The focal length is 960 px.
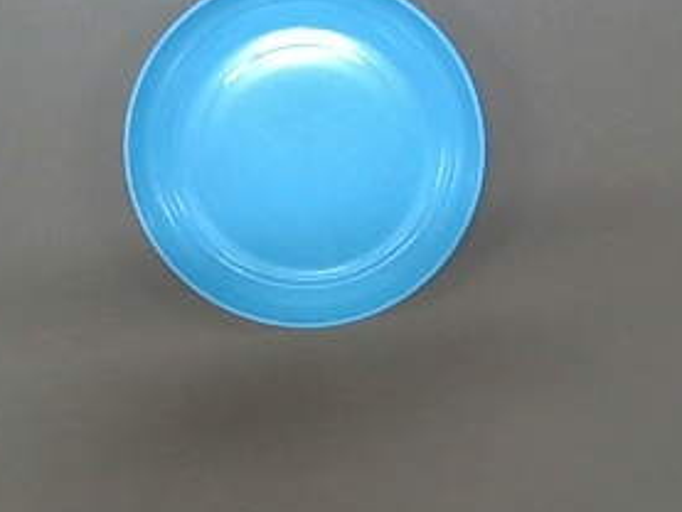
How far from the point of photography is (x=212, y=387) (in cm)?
57.3

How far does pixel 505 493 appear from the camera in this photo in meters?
0.595

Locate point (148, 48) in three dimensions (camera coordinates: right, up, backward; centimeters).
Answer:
(-10.8, 11.7, -53.0)

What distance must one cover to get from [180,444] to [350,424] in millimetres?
103

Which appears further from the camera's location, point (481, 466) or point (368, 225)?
point (481, 466)

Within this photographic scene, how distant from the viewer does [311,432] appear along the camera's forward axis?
581 millimetres

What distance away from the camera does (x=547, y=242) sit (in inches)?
22.19

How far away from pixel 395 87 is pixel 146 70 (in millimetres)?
137

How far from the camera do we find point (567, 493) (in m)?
0.597

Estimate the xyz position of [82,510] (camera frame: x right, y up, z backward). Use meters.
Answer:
(-0.158, -0.155, -0.585)

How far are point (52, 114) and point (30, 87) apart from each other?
1.9cm

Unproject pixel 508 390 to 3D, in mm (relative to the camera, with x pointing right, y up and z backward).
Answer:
(101, -81, -581)

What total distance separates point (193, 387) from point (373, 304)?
12.1 cm

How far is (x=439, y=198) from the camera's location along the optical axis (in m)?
0.541

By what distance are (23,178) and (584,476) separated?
0.382 metres

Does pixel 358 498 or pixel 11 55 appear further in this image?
pixel 358 498

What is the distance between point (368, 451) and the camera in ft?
1.920

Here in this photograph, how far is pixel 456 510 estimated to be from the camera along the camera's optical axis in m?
0.596

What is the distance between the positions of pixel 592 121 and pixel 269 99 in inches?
7.32

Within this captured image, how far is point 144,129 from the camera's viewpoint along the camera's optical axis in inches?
20.56
